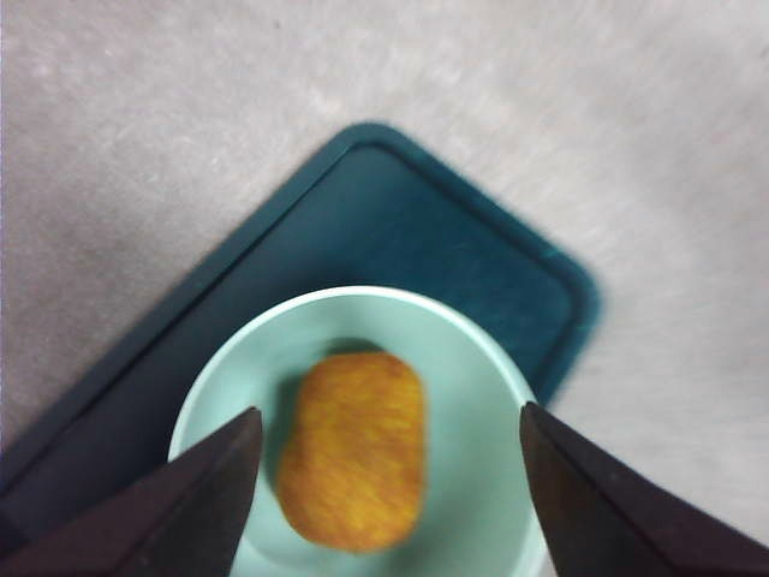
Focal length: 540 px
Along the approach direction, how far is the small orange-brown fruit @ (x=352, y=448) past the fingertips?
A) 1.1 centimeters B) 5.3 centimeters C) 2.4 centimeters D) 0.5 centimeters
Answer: B)
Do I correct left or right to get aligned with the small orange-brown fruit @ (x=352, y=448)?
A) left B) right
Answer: A)
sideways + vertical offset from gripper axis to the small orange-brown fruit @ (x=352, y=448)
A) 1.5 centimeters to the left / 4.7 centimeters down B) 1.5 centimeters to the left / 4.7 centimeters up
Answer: A)
